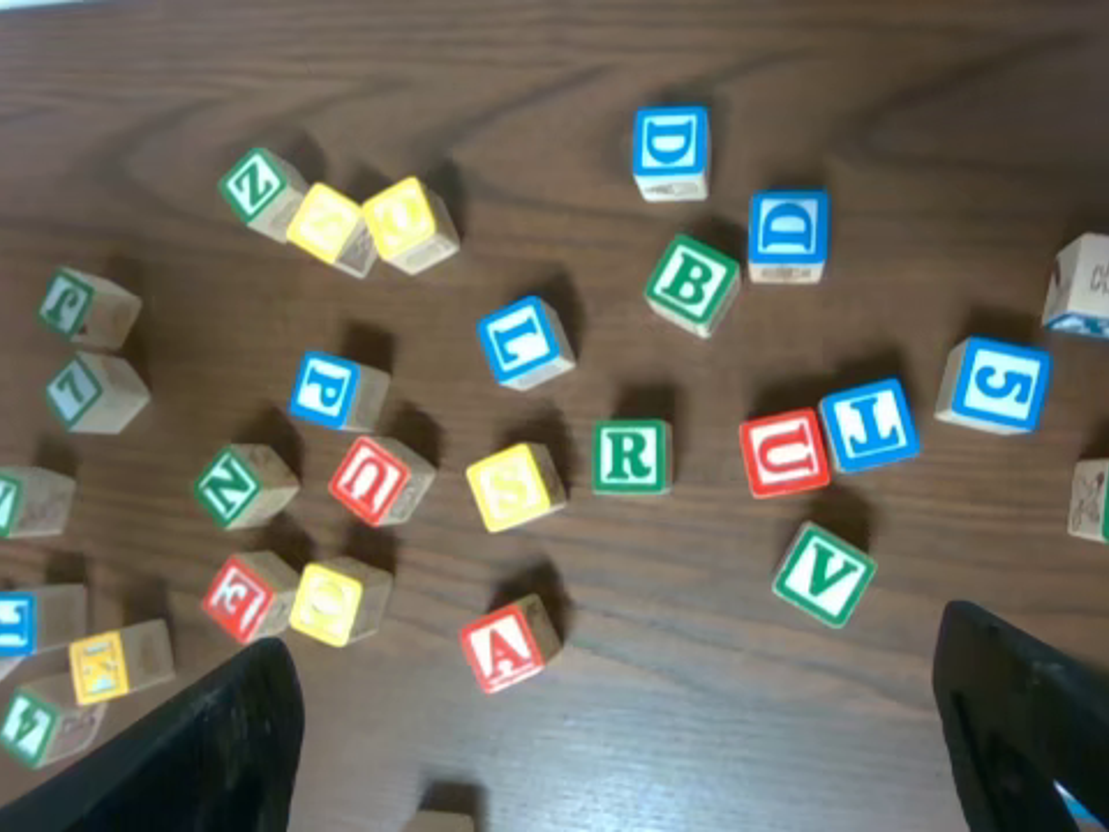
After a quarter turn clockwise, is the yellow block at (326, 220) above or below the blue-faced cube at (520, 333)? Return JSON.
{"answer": "above"}
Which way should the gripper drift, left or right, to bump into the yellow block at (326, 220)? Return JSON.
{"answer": "left"}
